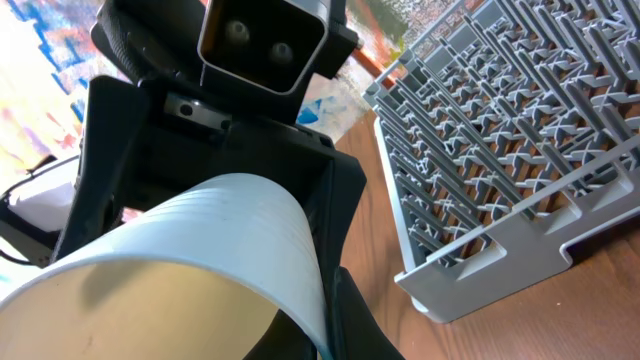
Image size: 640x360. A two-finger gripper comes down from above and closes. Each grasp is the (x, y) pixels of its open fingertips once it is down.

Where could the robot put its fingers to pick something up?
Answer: [[420, 154], [442, 139]]

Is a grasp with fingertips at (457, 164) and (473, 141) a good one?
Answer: No

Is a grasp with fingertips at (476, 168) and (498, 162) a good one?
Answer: Yes

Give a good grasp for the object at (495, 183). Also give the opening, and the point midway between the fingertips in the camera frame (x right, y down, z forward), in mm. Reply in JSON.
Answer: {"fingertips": [[479, 173], [498, 149]], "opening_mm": 36, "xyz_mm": [207, -20, 388]}

